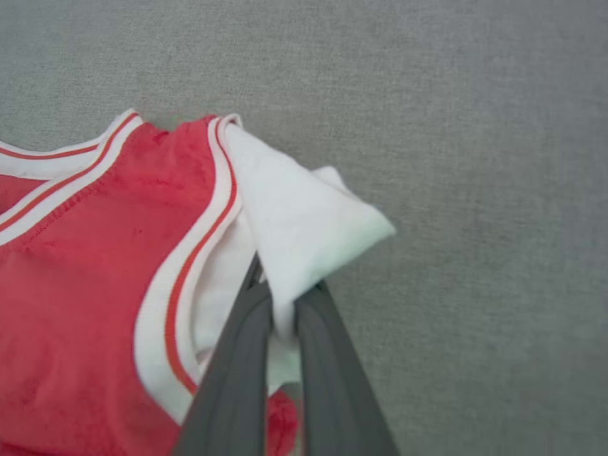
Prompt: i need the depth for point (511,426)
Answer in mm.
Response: 130

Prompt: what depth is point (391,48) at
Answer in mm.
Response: 179

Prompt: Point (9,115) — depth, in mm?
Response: 197

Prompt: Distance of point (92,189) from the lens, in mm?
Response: 166

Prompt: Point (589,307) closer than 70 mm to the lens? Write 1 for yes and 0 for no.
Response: 0

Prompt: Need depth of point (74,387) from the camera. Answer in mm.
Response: 139

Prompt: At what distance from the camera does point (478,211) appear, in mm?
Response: 150

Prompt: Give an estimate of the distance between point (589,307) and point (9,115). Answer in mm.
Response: 359

